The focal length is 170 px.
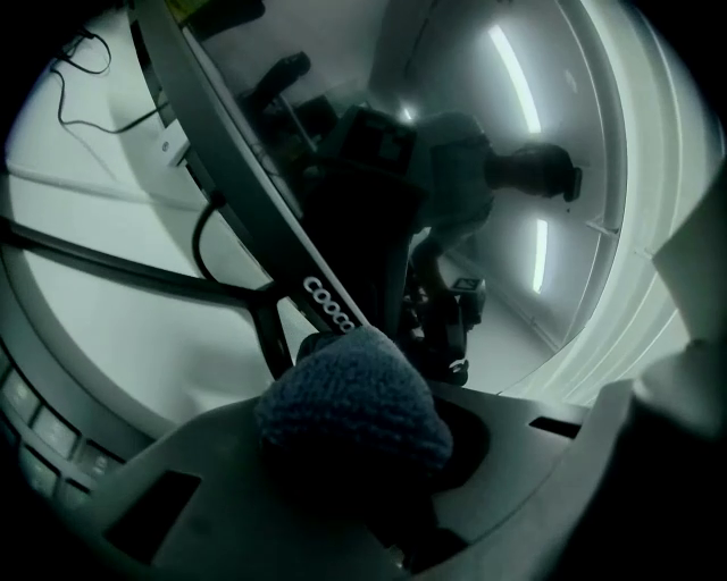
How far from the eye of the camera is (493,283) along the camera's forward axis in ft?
10.126
